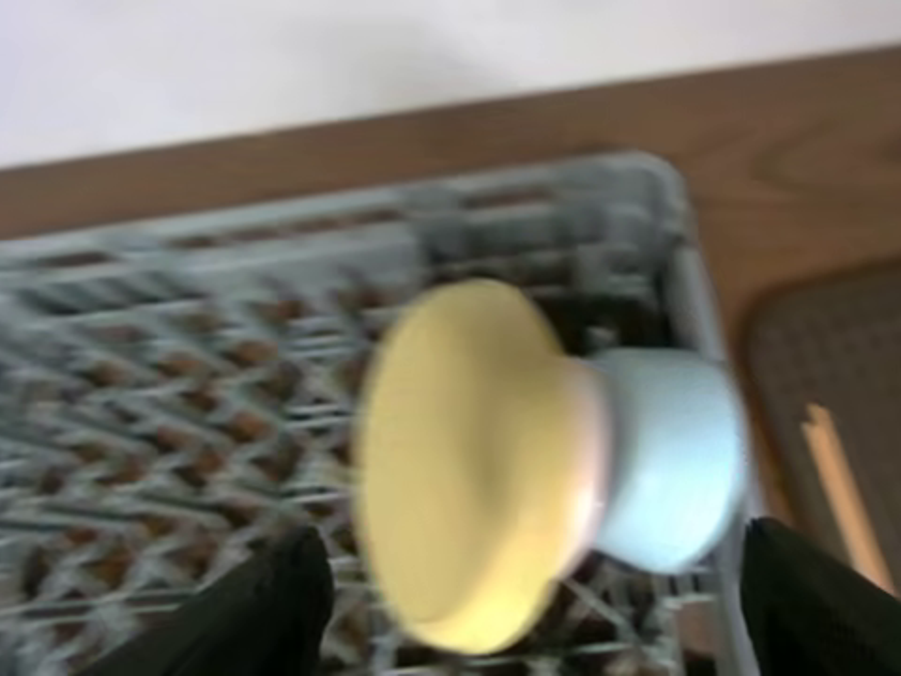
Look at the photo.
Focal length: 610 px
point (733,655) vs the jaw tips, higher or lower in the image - lower
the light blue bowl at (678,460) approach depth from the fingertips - 15.2 centimeters
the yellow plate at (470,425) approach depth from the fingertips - 15.5 centimeters
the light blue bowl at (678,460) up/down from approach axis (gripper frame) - down: 9.8 centimeters
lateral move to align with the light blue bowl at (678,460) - right: 7.1 centimeters
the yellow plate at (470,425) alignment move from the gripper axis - left: 2.3 centimeters, then down: 8.1 centimeters
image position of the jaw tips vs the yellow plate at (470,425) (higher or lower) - lower
